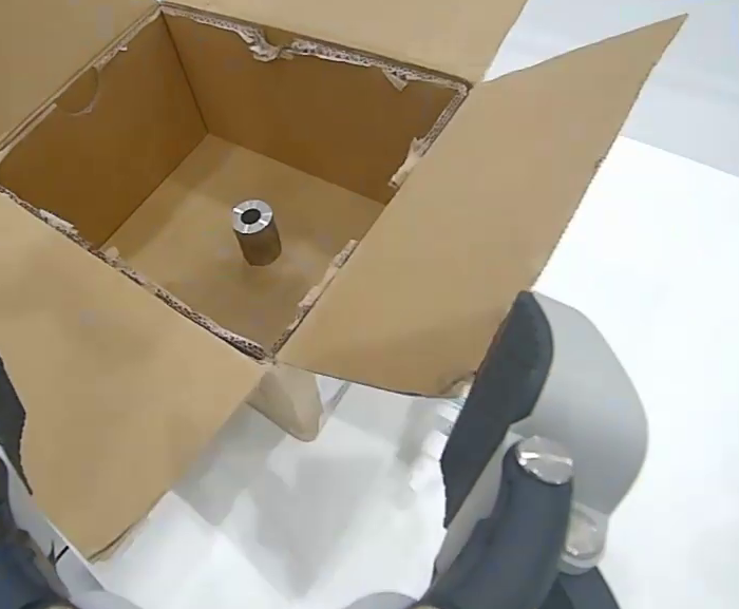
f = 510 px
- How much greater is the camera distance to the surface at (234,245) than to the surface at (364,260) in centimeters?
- 19.8 centimetres.
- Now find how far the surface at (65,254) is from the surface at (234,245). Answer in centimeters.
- 20.5 centimetres.
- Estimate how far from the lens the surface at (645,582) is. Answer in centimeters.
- 35.7 centimetres.
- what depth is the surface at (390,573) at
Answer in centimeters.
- 36.1 centimetres.
